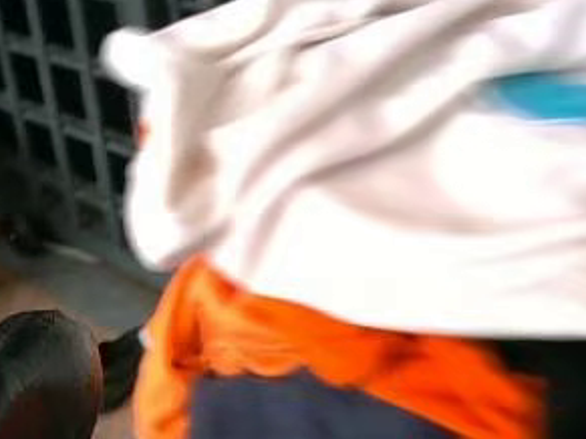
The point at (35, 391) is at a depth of 8cm.
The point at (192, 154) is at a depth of 27cm.
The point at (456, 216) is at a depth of 25cm.
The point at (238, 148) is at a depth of 27cm.
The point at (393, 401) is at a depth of 29cm.
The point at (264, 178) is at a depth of 26cm.
